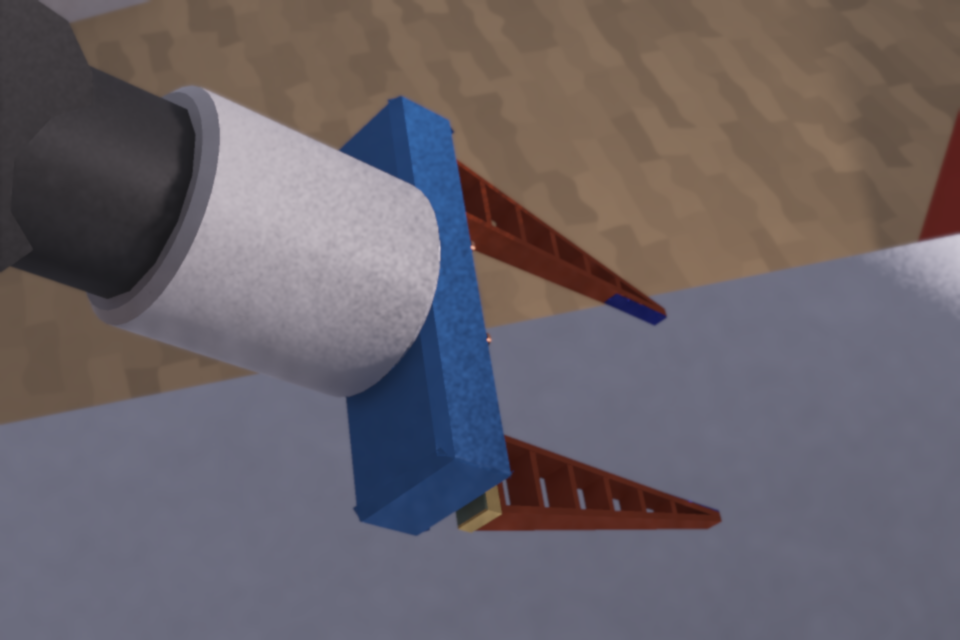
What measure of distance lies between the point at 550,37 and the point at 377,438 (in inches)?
98.89

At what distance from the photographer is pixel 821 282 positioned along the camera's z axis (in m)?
0.938

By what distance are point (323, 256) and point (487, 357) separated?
2.40 inches

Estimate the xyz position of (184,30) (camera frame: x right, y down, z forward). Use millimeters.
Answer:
(-616, -603, 2784)

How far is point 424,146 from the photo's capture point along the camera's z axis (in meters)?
0.407

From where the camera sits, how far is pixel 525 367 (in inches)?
34.29

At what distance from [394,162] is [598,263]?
4.20 inches

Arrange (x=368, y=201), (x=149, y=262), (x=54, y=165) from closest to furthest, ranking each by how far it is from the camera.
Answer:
(x=54, y=165), (x=149, y=262), (x=368, y=201)

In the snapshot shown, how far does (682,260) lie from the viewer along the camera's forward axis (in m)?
2.268

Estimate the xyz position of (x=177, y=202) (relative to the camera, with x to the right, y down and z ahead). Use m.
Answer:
(-0.072, -0.028, 0.319)

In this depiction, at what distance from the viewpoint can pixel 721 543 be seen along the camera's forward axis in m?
0.768

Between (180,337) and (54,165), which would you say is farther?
(180,337)

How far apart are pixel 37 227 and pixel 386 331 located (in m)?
0.094

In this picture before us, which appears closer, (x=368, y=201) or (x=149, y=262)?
(x=149, y=262)

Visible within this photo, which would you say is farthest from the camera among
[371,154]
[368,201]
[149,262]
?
[371,154]

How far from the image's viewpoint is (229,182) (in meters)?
0.321

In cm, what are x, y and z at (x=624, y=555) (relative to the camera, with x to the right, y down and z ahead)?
(8.2, 13.4, 76.1)

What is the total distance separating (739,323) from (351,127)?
5.658 feet

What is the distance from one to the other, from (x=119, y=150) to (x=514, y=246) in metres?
0.167

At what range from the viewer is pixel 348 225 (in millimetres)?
343

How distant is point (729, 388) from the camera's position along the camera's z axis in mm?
860

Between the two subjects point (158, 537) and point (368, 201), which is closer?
point (368, 201)

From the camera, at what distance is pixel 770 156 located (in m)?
2.494
